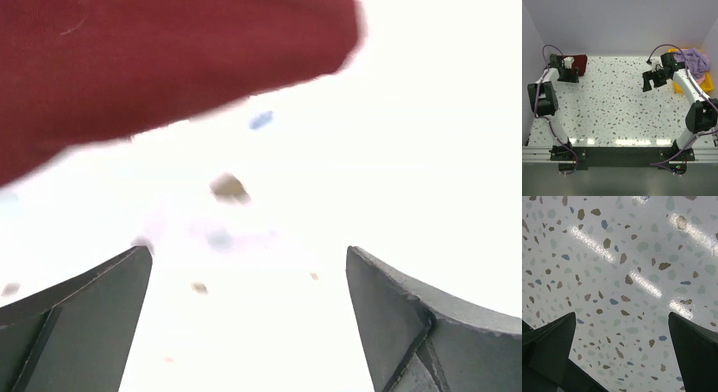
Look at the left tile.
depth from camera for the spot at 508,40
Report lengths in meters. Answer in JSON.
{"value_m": 0.182}
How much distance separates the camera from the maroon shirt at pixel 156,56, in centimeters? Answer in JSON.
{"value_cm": 15.9}
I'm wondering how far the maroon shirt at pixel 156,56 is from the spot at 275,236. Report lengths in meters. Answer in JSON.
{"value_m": 0.110}
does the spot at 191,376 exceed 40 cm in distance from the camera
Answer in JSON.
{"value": false}
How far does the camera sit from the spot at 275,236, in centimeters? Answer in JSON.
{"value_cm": 19.1}
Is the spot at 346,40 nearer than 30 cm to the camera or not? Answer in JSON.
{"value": true}
